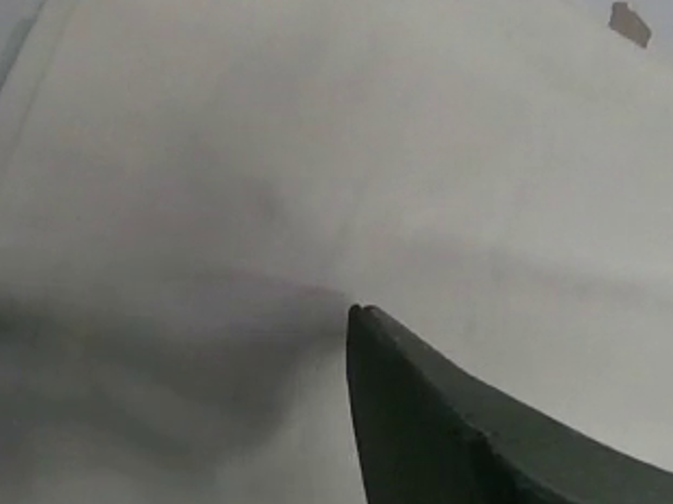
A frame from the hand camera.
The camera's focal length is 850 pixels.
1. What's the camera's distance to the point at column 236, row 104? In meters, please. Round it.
0.15 meters
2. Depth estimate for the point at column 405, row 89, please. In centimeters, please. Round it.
16 centimeters
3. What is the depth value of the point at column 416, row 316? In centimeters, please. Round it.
17 centimeters
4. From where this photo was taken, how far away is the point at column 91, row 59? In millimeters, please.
141 millimeters
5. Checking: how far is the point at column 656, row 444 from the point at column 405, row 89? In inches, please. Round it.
4 inches
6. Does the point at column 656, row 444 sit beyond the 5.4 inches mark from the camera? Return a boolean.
True
